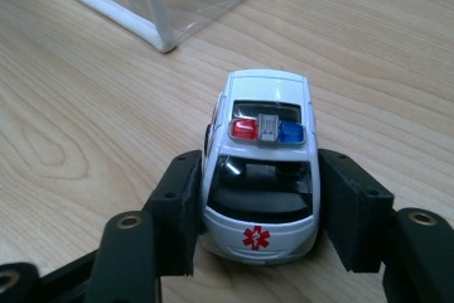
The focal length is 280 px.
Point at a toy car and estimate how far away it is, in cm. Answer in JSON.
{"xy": [260, 195], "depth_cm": 7.8}
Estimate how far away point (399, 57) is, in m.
0.15
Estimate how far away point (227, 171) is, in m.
0.08
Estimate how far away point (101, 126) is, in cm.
13.3
